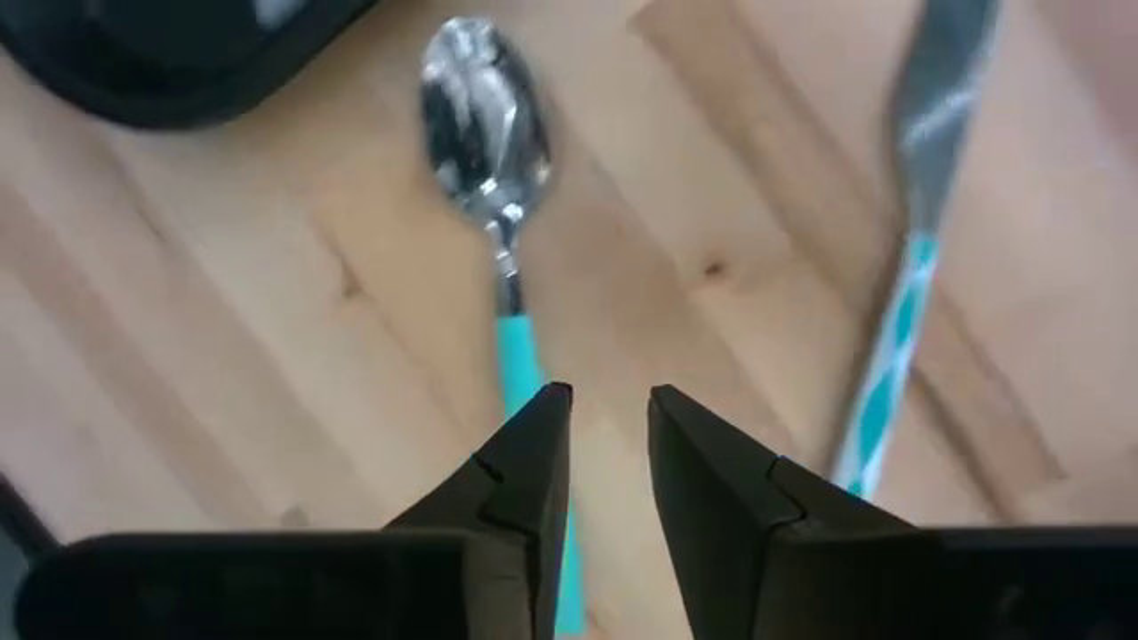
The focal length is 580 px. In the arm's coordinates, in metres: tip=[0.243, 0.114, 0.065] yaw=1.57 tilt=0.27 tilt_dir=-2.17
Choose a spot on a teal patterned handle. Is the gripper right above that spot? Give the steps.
Teal patterned handle: pixel (898, 331)
Spot straight below the gripper: (653, 329)
Error right in the picture ≈ 0.068 m
Error up in the picture ≈ 0.004 m
Picture right, in the arm's axes = (cos(yaw), sin(yaw)) = (cos(1.57), sin(1.57)) = (0.001, 1.000)
Picture up, in the arm's axes = (-sin(yaw), cos(yaw)) = (-1.000, 0.001)
Move = error right × picture right + error up × picture up = 0.068 × (0.001, 1.000) + 0.004 × (-1.000, 0.001) = (-0.004, 0.068) m
New position = tip + move = (0.243, 0.114) + (-0.004, 0.068) = (0.239, 0.182) m
Length of the move = √((-0.004)² + 0.068²) = 0.068 m
Lined up (within 0.02 m)? 0.068 ≥ 0.02, so no
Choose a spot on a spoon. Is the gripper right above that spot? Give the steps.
Spoon: pixel (488, 141)
Spot straight below the gripper: (653, 329)
Error right in the picture ≈ -0.050 m
Error up in the picture ≈ 0.057 m
Picture right, in the arm's axes = (cos(yaw), sin(yaw)) = (cos(1.57), sin(1.57)) = (0.001, 1.000)
Picture up, in the arm's axes = (-sin(yaw), cos(yaw)) = (-1.000, 0.001)
Move = error right × picture right + error up × picture up = -0.050 × (0.001, 1.000) + 0.057 × (-1.000, 0.001) = (-0.057, -0.050) m
New position = tip + move = (0.243, 0.114) + (-0.057, -0.050) = (0.186, 0.064) m
Length of the move = √((-0.057)² + (-0.050)²) = 0.076 m
Lined up (within 0.02 m)? 0.076 ≥ 0.02, so no
